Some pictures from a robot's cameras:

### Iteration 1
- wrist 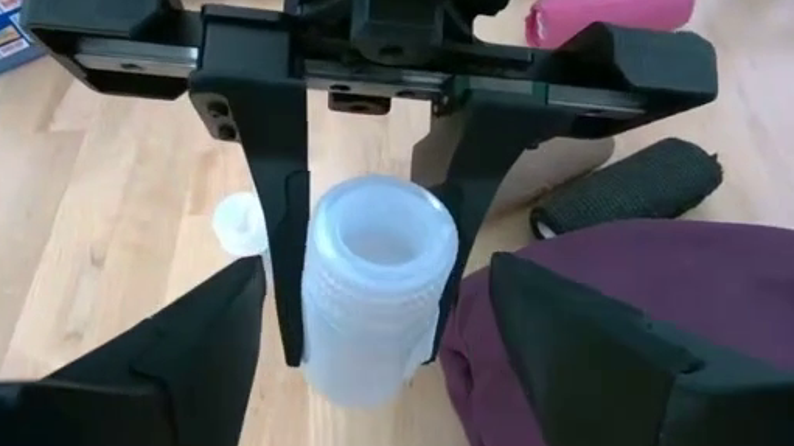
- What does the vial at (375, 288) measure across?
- Somewhere near 3.1 centimetres.

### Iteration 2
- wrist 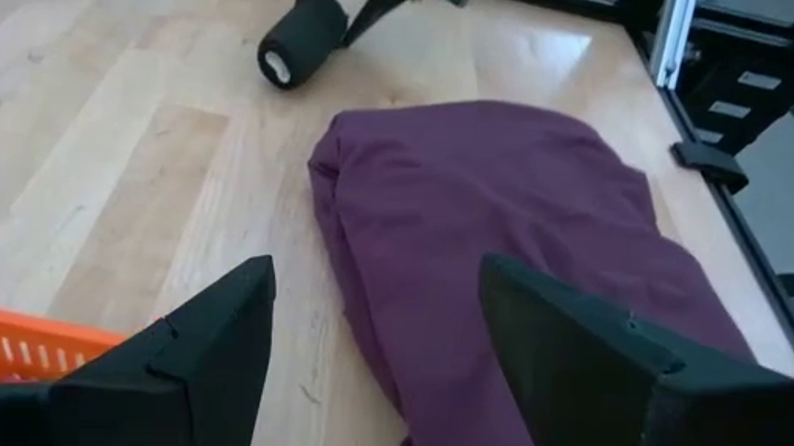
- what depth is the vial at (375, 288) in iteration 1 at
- The depth is 10.0 centimetres.
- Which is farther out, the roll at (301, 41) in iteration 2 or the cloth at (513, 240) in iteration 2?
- the roll
